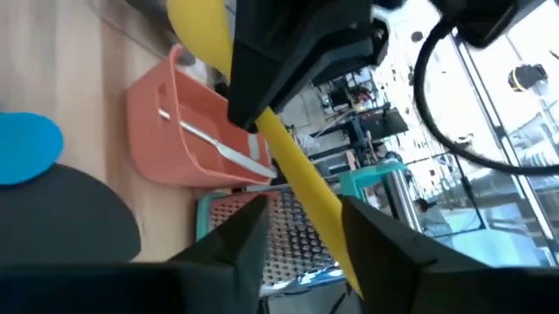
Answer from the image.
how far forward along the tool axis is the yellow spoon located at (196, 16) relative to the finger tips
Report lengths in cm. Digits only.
5.9
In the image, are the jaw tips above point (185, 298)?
Yes.
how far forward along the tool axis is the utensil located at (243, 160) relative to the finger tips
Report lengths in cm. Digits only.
27.4
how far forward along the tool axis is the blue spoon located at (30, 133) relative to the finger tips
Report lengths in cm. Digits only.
9.1
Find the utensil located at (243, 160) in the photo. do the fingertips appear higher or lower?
Lower.
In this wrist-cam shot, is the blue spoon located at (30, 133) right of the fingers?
No.
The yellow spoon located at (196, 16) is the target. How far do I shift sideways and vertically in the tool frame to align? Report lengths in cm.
left 5.1, up 7.2
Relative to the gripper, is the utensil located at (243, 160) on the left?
Yes.
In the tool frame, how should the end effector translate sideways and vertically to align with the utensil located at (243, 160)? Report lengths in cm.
left 6.2, down 8.7
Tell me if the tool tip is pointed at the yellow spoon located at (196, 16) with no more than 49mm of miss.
No.
